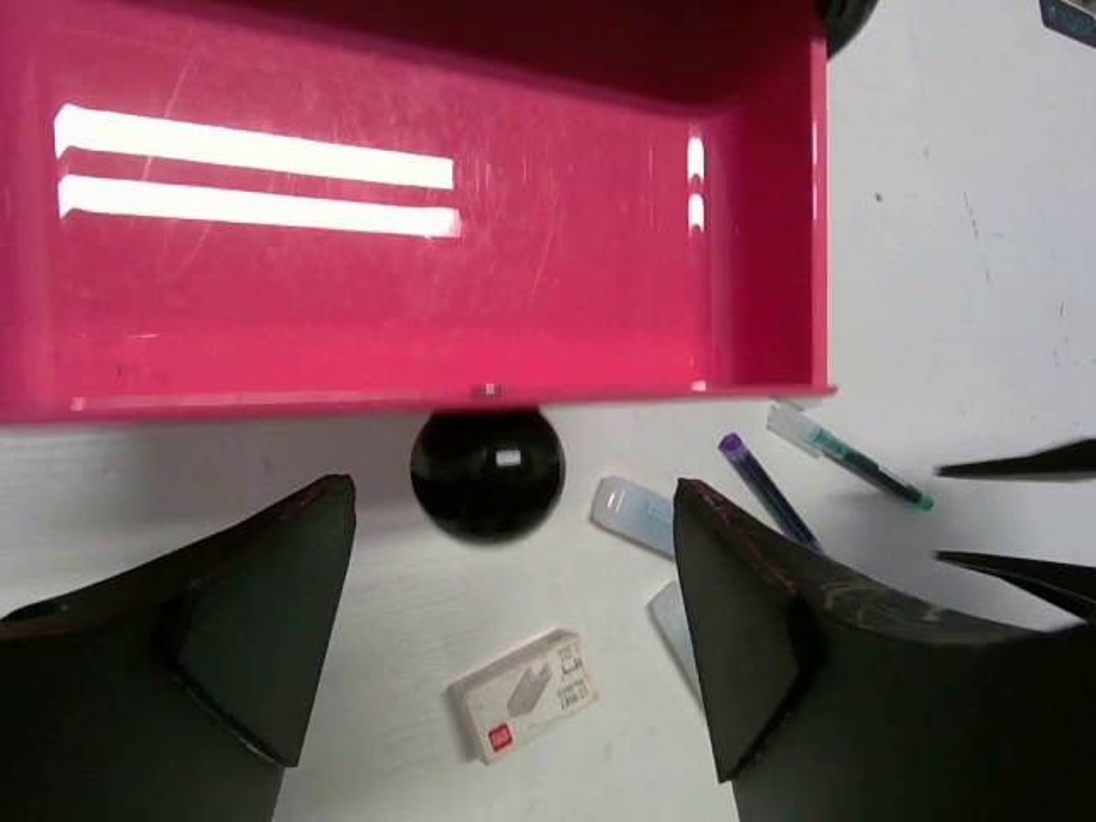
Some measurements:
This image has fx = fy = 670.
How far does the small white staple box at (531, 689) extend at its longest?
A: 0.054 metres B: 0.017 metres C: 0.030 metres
A

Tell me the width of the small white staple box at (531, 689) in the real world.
0.032 metres

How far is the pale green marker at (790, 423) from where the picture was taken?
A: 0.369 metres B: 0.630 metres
A

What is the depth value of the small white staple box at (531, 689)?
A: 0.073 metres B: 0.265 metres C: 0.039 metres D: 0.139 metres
B

